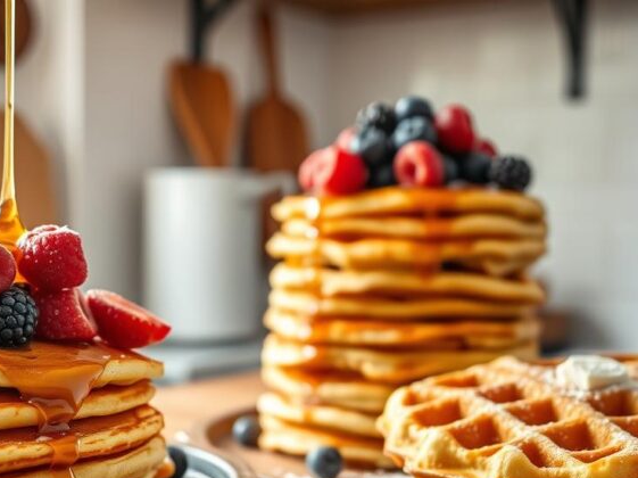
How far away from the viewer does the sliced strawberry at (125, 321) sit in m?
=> 0.487 meters.
